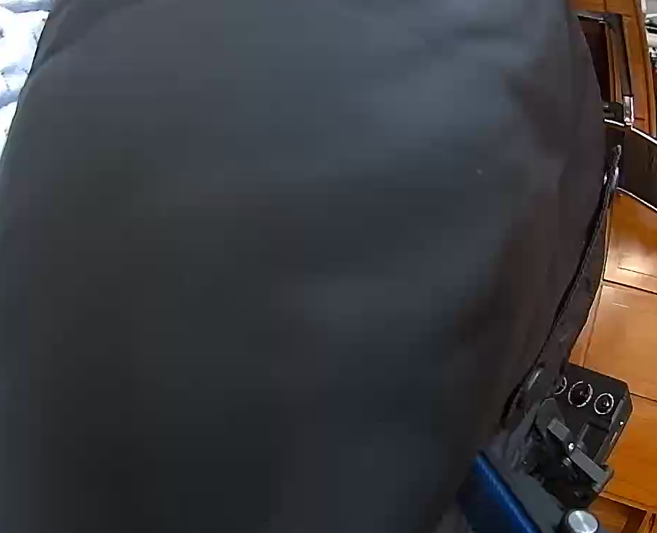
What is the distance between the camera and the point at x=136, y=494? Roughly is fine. 7 centimetres
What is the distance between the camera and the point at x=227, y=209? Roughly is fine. 7 centimetres
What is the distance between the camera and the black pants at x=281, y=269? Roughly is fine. 7 centimetres
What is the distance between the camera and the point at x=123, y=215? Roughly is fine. 7 centimetres
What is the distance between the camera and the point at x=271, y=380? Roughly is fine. 7 centimetres
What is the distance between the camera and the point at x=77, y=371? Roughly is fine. 7 centimetres
